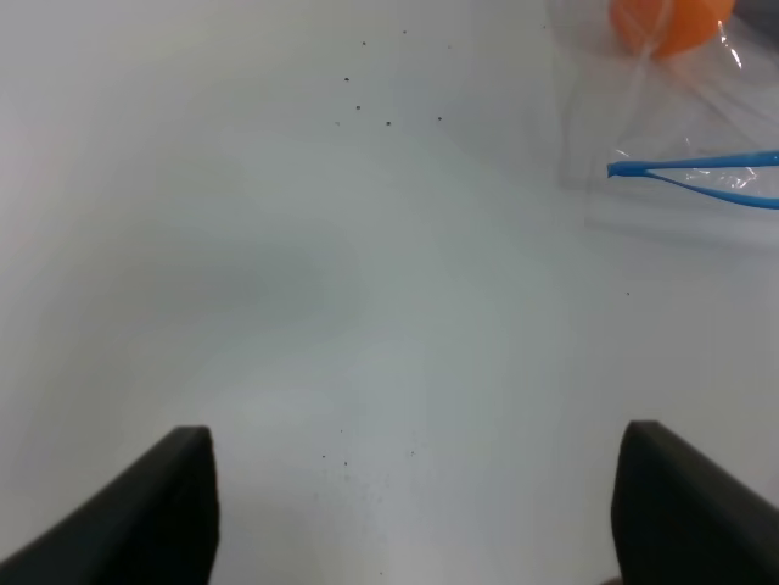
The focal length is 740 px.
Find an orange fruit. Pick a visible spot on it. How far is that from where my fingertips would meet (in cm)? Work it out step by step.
Where the fingertips would meet: at (416, 477), depth ≈ 12.4 cm
Orange fruit: at (666, 27), depth ≈ 53.0 cm
Forward = object depth - fingertip depth = 53.0 - 12.4 = 40.6 cm
Right of the fingertips ≈ 18.9 cm
Down from the fingertips ≈ -22.2 cm
Total distance = √(forward² + right² + down²) = √(40.6² + 18.9² + (-22.2)²) = 50.0 cm
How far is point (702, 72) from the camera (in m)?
0.519
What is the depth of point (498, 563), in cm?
34.3
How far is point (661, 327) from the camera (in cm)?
41.3
